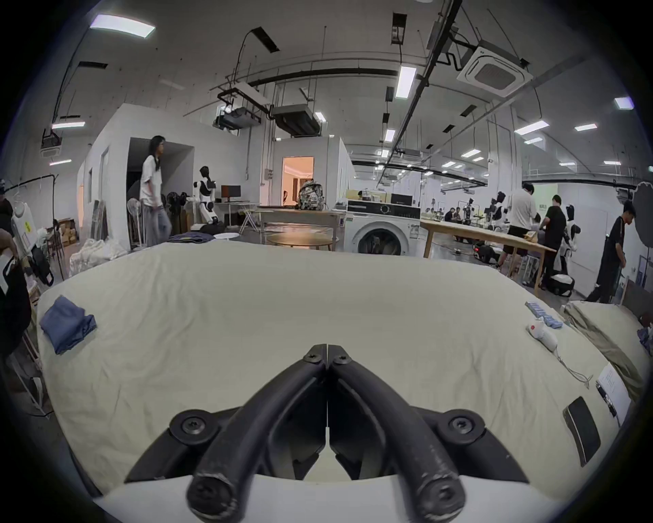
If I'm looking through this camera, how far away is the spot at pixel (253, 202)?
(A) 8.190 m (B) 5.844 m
B
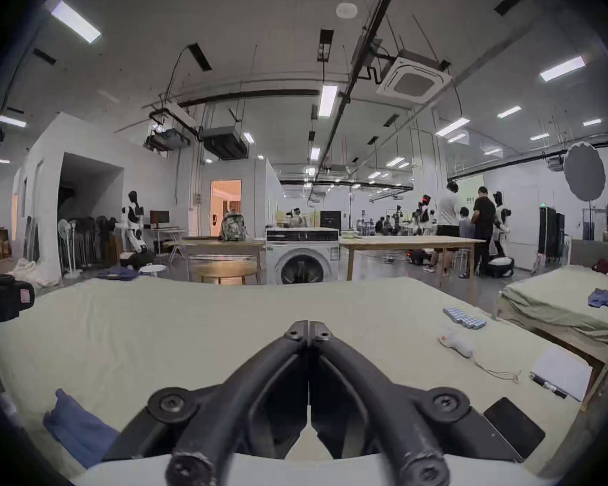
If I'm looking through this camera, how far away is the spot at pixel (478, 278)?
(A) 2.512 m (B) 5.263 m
A
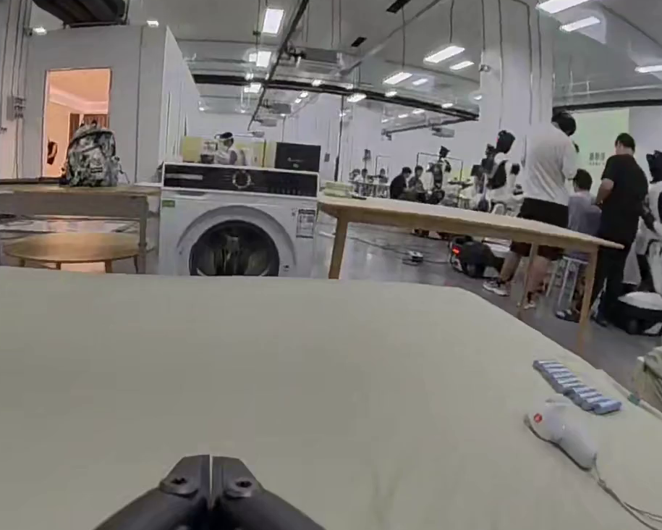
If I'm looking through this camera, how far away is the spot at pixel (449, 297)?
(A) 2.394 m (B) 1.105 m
B
